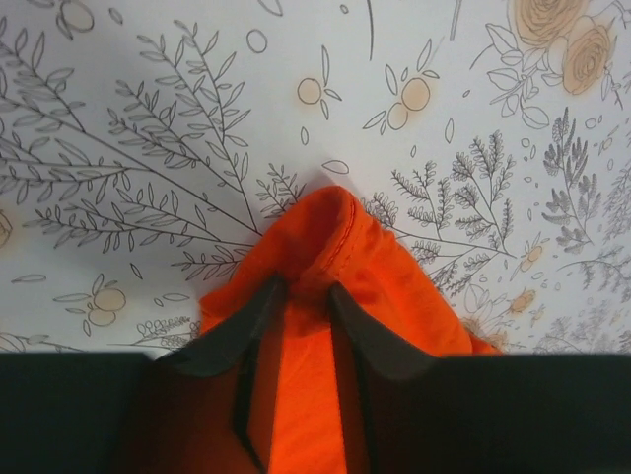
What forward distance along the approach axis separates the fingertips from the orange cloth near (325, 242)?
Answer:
Approximately 0.3 inches.
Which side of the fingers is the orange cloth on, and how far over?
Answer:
0.3 inches to the right.
